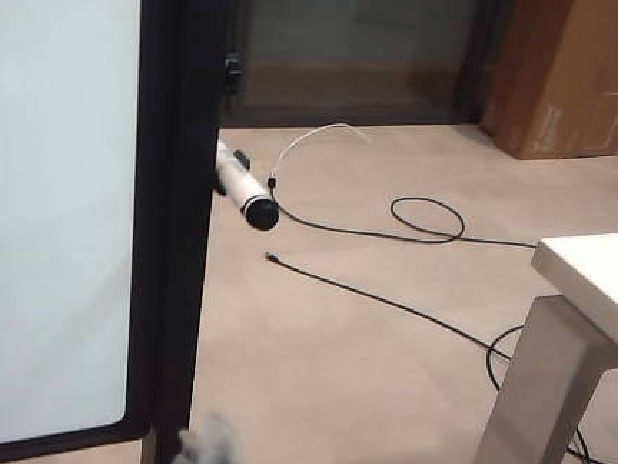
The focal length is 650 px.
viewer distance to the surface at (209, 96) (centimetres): 28.8
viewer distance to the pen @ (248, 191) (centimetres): 28.8
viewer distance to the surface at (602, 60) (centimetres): 252.0
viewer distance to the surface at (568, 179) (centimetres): 261.4
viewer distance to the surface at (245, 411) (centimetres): 129.0
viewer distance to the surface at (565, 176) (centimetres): 264.2
